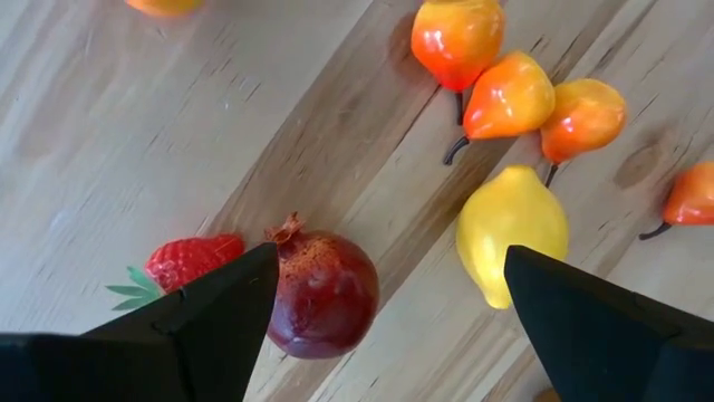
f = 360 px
[request] In a left-right mirrored copy of the photo, which side of the red strawberry at (195, 258) is the yellow lemon on, right or left?
[reply] left
[request] In the camera's image, would moving the red strawberry at (195, 258) straight to the left head it toward the yellow lemon?
[reply] no
